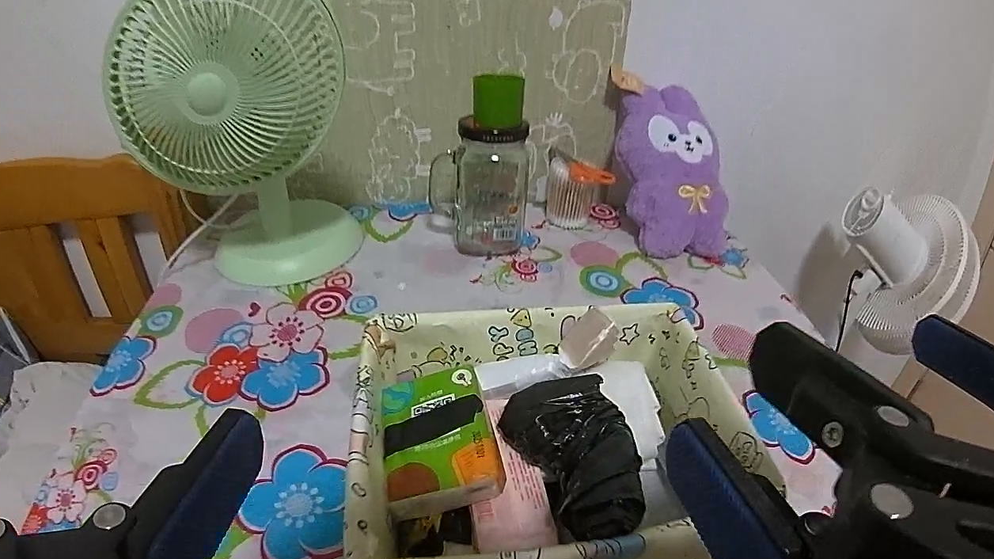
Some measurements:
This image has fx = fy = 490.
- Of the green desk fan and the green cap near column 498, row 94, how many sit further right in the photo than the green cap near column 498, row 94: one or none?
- None.
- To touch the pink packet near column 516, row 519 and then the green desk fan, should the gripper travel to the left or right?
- Left.
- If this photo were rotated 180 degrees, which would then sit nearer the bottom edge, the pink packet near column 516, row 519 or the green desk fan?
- The green desk fan.
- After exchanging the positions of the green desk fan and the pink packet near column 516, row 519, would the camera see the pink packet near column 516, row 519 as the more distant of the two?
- Yes.
